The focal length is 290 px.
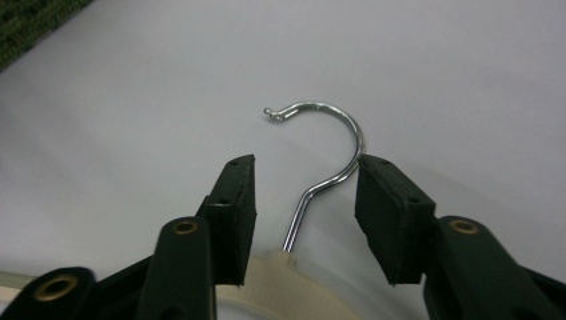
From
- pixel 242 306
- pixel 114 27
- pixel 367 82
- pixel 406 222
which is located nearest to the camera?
pixel 406 222

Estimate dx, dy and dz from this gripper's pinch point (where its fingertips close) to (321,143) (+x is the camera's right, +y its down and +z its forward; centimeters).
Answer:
(1.0, -1.5, 3.2)

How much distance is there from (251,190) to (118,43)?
0.183m

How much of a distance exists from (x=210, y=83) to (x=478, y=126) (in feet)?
0.472

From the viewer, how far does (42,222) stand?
151 mm

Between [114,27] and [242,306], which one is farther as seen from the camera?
[114,27]

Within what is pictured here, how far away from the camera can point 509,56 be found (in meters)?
0.147

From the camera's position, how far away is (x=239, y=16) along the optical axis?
196 mm

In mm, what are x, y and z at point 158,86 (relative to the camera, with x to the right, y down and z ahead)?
(-78, -46, 181)

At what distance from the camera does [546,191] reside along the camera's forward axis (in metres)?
0.117

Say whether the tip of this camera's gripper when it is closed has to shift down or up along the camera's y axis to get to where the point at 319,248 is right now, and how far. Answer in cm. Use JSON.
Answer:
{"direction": "down", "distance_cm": 3.1}

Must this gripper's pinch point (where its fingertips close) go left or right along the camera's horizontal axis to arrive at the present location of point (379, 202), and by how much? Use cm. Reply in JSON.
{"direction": "right", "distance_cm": 1.9}

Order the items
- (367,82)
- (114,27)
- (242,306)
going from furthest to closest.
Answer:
1. (114,27)
2. (367,82)
3. (242,306)

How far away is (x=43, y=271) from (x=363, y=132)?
0.555 ft

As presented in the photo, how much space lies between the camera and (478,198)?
0.120 metres

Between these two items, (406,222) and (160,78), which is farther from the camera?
(160,78)

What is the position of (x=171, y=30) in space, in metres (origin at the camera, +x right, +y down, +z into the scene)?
(-0.078, -0.091, 0.203)

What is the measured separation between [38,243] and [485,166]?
21.7 centimetres

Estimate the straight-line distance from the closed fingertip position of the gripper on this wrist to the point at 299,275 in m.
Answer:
0.039

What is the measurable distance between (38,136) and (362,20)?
212 mm

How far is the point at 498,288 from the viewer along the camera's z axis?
5.0 cm

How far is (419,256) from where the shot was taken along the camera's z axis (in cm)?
7.2

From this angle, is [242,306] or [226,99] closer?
[242,306]

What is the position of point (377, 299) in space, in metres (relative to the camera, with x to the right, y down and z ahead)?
(0.036, 0.054, 0.111)

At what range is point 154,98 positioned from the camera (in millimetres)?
177

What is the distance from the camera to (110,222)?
145mm

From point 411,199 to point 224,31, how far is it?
0.170m
